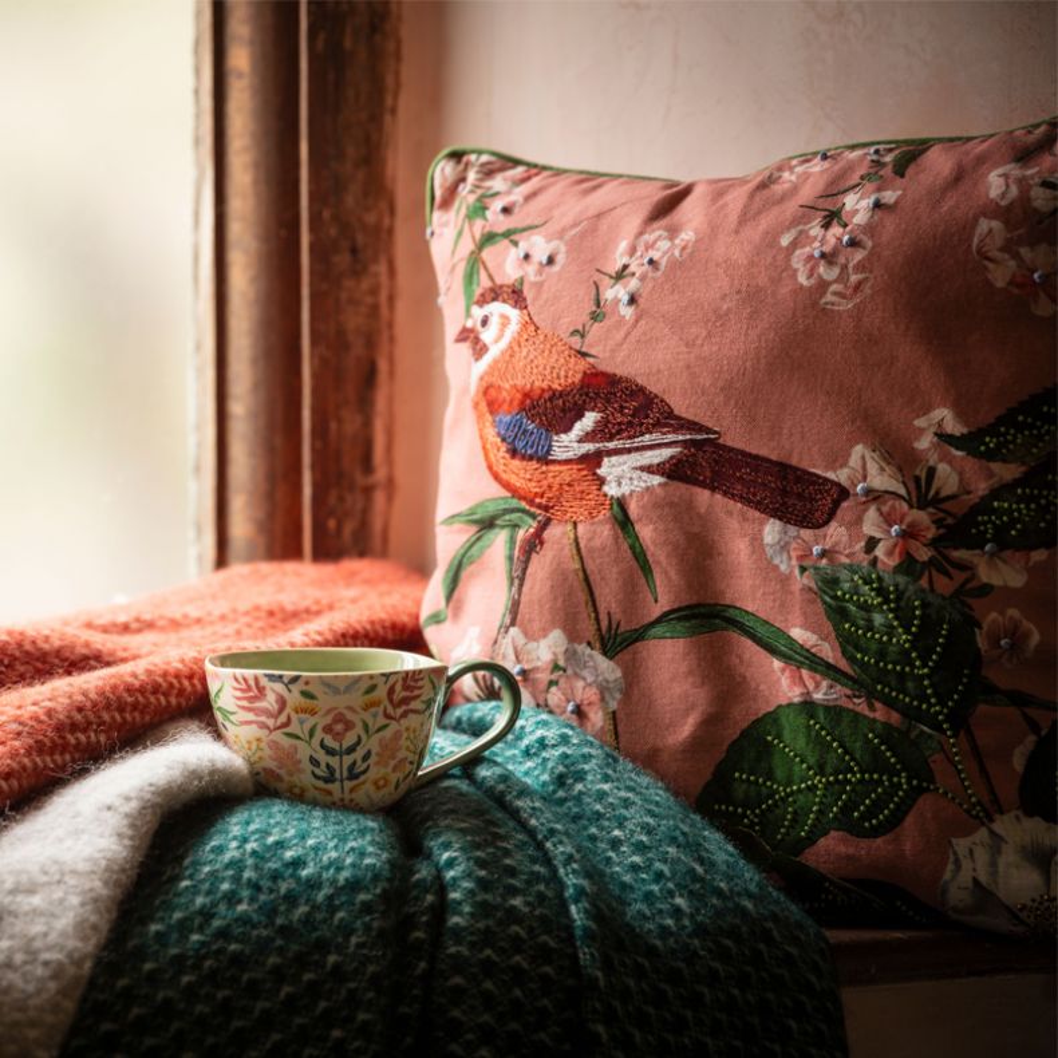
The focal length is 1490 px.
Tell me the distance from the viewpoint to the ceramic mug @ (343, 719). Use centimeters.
63.8 cm

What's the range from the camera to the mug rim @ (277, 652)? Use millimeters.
715 mm

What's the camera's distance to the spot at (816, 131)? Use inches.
34.0 in

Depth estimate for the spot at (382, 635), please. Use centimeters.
86.4 cm

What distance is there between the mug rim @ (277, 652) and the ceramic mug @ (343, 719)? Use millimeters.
91 mm

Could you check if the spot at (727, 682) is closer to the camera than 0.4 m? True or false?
false

